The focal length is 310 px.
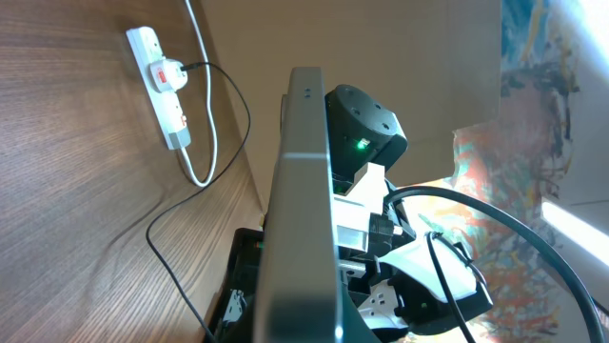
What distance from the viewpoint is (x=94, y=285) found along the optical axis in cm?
34.3

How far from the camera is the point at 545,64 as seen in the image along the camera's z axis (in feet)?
6.67

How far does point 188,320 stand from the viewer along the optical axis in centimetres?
51.2

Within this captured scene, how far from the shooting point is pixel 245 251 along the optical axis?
0.20m

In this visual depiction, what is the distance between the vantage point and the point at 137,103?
47.6 centimetres

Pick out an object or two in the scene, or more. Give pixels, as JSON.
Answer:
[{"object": "thin black charger cable", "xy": [170, 272]}, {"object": "phone", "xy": [304, 181]}]

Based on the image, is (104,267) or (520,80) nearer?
(104,267)

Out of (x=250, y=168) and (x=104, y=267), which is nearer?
(x=104, y=267)

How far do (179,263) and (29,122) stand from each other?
0.30 meters

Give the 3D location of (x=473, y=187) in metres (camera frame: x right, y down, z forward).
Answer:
(1.299, 0.114, 2.371)

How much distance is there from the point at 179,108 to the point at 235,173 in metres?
0.33

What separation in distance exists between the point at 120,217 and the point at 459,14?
90.2 centimetres

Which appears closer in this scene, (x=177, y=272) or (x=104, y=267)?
(x=104, y=267)

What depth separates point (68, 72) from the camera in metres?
0.36

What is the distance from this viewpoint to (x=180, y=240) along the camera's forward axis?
0.53 m

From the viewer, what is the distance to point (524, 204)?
2.41 m

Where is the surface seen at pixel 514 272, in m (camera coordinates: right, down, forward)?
(1.894, 0.901, 2.767)

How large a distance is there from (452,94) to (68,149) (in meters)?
0.90
